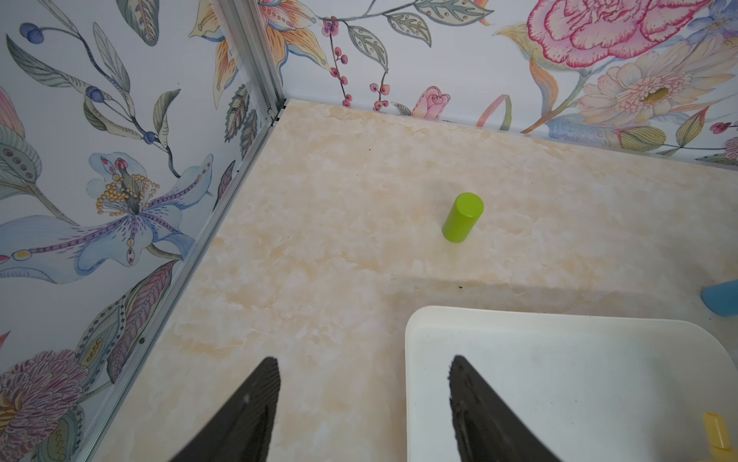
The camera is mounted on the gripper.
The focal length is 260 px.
| gripper lateral delta to the green cylinder at pixel column 462, row 218 | right 10.1 centimetres |
